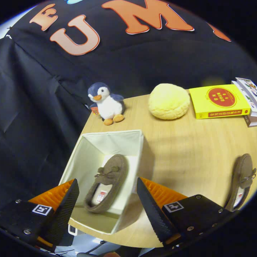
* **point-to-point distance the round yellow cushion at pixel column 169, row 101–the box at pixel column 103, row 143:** 10.4 inches
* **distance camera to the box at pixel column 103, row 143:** 13.0 inches
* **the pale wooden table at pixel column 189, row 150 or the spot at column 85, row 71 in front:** the pale wooden table at pixel column 189, row 150
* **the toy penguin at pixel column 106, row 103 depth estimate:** 19.4 inches
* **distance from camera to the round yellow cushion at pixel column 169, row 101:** 14.7 inches
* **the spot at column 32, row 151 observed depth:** 21.7 inches
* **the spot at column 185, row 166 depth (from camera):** 12.0 inches
